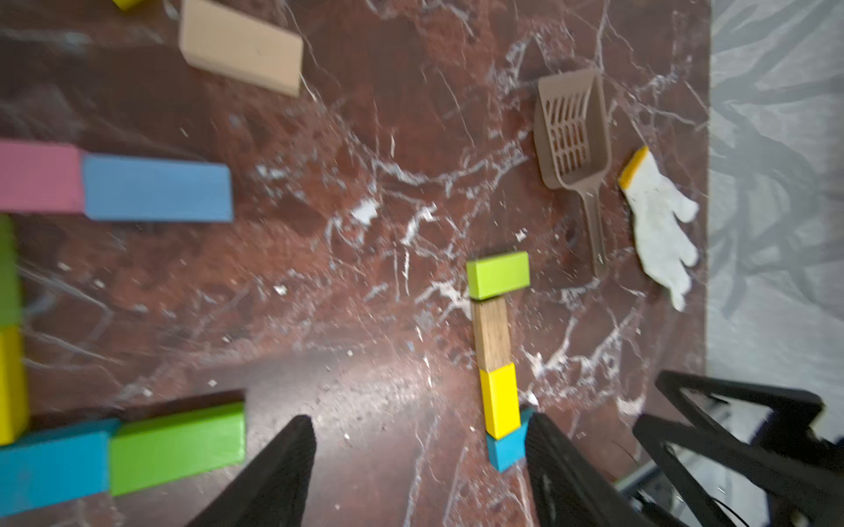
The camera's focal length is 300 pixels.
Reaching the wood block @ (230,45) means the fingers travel 10.8 centimeters to the left, 11.6 centimeters up and 13.9 centimeters forward.
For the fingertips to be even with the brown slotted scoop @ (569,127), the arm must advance 28.0 centimeters.
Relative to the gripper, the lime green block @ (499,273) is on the right.
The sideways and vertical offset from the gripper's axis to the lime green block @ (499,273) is 7.1 centimeters to the right and 3.8 centimeters down.
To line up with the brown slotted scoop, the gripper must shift right.
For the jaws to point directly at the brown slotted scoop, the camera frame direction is up.
